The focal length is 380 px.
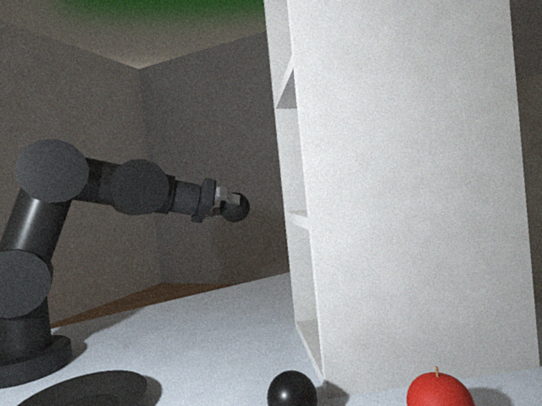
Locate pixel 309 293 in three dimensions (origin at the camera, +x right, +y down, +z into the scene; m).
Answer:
(0.072, 0.171, 0.718)

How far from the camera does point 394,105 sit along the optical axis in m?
0.475

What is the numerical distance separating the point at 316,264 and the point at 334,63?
248mm

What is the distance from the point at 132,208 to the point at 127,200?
1.8 cm

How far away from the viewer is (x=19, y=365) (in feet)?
1.948

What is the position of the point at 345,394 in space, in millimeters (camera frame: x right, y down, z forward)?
(92, 238, 475)

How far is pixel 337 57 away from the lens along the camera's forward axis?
0.468 metres

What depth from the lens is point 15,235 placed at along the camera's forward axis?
24.56 inches

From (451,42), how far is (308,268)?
17.00 inches

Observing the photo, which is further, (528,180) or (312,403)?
(528,180)

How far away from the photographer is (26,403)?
49.7 cm

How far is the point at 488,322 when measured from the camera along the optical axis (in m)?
0.490

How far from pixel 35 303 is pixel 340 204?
51.2 centimetres

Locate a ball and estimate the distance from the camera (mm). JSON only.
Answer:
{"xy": [234, 210], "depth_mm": 811}

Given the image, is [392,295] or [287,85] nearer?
[392,295]

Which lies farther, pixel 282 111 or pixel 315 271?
pixel 282 111

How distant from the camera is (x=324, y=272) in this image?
0.470 m

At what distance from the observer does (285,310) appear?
0.842 m
